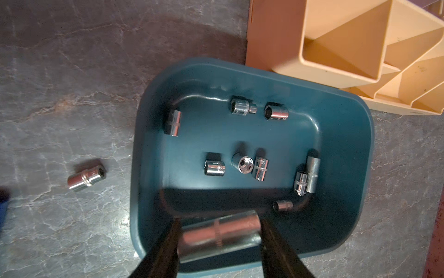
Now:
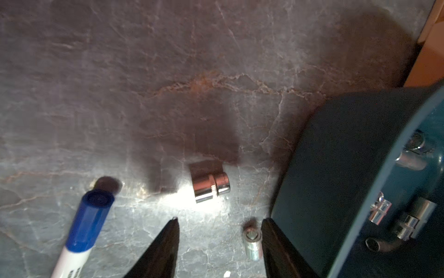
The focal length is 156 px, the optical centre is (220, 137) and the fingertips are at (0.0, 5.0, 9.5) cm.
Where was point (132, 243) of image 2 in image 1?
[36, 236]
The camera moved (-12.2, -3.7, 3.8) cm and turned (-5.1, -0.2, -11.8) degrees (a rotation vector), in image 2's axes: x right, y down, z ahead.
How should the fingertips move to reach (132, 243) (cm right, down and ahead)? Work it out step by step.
Match in image 1: (36, 236)
Lens distortion: small
Corrected for the turn = (36, 236) rotated by (5.1, 0.2, 11.8) degrees = (30, 180)
Shift in x = 30 - 132 = -102 px
Pixels from centre = 30 - 220 = -190 px
Depth = (focal length * move right - pixels from centre * move ahead) / shift = (156 * (-12.2) - (-190) * 3.8) / (-102) = (-1903.2 - (-722)) / (-102) = -1181.2 / (-102) = 11.6 cm
Right of the camera ≈ -6.5 cm
Down from the camera ≈ 7.4 cm
From the fingertips = (right, down, depth) - fingertips = (-6.5, 7.4, 11.6) - (0.0, 5.0, 9.5) = (-6.5, 2.4, 2.1) cm
Would the fingertips close on that exact spot? no
